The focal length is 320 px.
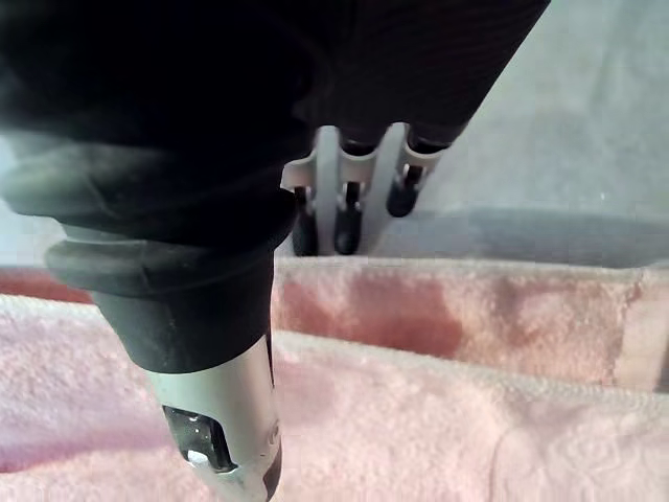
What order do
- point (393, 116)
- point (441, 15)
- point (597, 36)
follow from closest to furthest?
point (441, 15) < point (393, 116) < point (597, 36)

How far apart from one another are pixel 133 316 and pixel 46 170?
0.028 meters

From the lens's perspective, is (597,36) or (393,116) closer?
(393,116)

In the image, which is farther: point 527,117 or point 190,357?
point 527,117

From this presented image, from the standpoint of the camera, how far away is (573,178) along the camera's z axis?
149 millimetres

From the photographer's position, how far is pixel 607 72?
139 mm

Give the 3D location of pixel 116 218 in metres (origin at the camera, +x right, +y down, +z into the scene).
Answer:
(-0.032, -0.007, 0.049)

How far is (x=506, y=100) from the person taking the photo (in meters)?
0.144

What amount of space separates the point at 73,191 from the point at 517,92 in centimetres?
17.1

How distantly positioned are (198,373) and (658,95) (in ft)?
0.705

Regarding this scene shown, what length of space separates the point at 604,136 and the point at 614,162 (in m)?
0.013

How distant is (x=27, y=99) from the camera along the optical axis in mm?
37

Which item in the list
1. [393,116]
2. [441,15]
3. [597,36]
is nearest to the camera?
[441,15]

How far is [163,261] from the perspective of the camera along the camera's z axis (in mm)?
55

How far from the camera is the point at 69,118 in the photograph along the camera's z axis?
3.9 centimetres

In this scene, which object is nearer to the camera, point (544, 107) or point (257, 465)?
point (257, 465)

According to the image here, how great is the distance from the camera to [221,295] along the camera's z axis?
2.42 inches

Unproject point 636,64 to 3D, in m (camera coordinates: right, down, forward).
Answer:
(0.140, -0.089, 0.137)

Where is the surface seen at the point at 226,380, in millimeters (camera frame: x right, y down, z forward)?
(-21, 25, 68)

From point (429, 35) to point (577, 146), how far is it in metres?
0.140

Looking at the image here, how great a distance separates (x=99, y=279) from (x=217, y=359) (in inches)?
1.02

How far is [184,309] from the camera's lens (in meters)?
0.060

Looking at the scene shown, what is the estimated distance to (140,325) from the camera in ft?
0.202
